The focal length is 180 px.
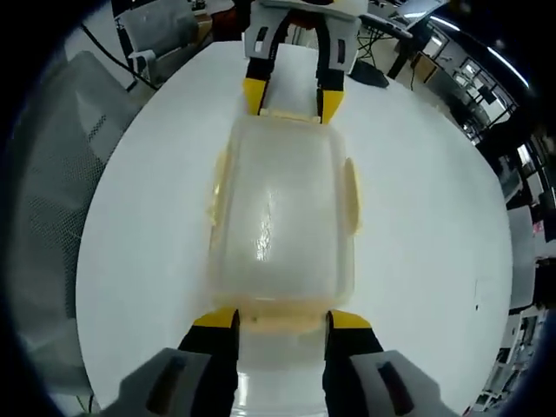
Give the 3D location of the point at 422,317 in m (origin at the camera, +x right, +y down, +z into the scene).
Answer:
(0.165, 0.110, 0.139)

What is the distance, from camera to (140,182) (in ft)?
0.464

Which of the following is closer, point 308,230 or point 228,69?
point 308,230

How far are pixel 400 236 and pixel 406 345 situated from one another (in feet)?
0.408

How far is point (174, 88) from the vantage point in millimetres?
184

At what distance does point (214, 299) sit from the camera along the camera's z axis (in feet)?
0.409

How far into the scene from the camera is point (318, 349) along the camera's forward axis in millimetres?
123

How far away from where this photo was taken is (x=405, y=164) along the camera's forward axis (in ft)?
0.623

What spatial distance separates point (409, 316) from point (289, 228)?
0.162 metres

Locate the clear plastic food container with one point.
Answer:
(278, 208)

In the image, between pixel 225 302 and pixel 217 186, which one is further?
pixel 217 186

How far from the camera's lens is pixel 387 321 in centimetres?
13.5

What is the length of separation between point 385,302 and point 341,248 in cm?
7.3

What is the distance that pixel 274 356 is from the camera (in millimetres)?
118

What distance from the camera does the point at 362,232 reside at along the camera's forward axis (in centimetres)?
15.5

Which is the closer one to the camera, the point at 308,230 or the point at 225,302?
the point at 225,302

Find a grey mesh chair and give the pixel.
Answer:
(52, 191)

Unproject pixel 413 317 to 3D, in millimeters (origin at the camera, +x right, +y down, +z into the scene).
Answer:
(146, 104, 138)

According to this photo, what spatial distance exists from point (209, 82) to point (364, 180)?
242 millimetres
